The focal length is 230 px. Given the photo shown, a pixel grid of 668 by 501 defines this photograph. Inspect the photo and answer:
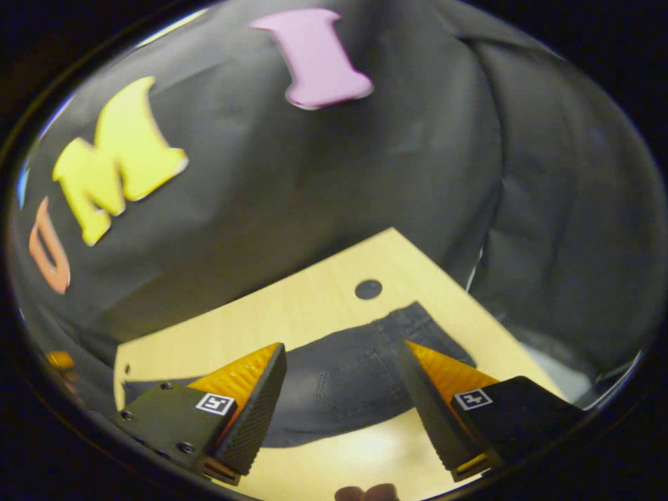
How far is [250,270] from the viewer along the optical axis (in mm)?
493

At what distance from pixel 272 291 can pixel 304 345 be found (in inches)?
7.50

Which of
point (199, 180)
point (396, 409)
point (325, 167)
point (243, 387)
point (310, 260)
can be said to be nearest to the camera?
point (243, 387)

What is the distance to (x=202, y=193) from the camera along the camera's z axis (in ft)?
1.14

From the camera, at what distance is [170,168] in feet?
0.98

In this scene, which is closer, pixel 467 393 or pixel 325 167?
pixel 467 393

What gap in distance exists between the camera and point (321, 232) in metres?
0.50

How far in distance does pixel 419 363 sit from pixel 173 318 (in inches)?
26.32

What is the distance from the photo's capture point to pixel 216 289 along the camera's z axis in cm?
49.3

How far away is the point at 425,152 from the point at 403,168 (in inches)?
2.83

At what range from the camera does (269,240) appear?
1.517ft

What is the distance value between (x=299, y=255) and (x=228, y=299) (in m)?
0.23

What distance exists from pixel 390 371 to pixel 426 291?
0.17 m

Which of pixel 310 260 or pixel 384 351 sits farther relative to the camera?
pixel 310 260

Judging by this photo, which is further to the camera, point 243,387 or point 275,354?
point 275,354

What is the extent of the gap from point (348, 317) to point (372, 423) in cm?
21.0

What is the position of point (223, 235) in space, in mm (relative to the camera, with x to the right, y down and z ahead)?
(-224, -36, 414)

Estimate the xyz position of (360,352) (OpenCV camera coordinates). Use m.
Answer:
(0.039, 0.170, 0.296)

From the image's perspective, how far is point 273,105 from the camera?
296 millimetres

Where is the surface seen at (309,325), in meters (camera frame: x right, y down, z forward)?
(-0.044, 0.155, 0.381)

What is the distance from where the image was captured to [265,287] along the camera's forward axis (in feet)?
1.78

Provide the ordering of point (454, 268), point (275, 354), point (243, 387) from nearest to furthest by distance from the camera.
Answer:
1. point (243, 387)
2. point (275, 354)
3. point (454, 268)

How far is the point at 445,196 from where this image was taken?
501 mm
